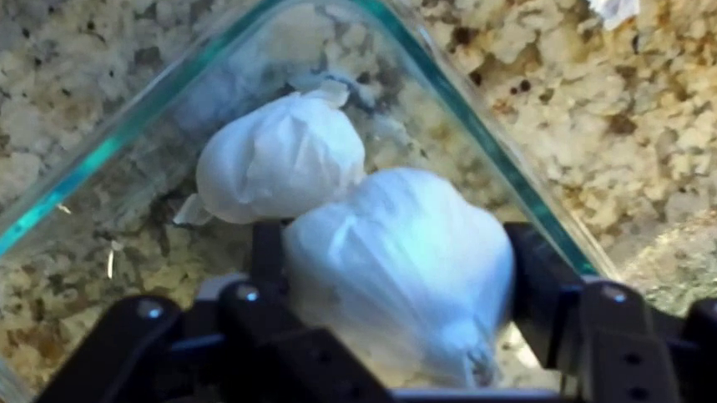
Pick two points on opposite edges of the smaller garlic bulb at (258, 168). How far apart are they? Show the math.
Real size ~ 5.5 cm
Edge pixels: (197, 191), (357, 131)
Size in pixels = sqrt((357 - 197)**2 + (191 - 131)**2) = 171 px
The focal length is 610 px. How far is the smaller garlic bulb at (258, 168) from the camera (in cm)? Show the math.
Depth = focal length * real size / size in pixels = 610 * 5.5 / 171 = 19.6 cm
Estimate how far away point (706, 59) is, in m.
0.204
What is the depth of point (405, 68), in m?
0.215
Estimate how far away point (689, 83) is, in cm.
20.6
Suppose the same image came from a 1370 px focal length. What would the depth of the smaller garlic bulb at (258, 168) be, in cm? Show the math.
Depth = focal length * real size / size in pixels = 1370 * 5.5 / 171 = 44.1 cm
